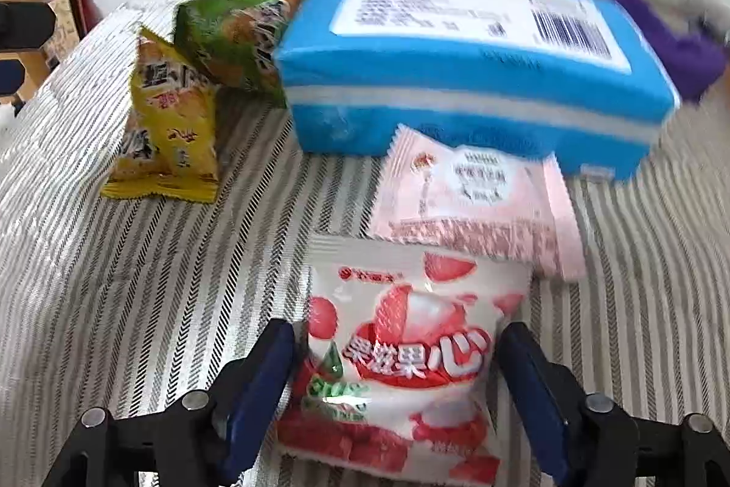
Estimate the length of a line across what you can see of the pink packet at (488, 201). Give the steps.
Real span ~ 7.6 cm
Edges: (379, 178), (575, 220)
Span in the image = sqrt((575 - 379)**2 + (220 - 178)**2) = 200 px
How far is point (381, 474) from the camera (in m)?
0.092
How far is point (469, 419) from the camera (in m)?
0.096
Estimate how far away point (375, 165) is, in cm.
16.2
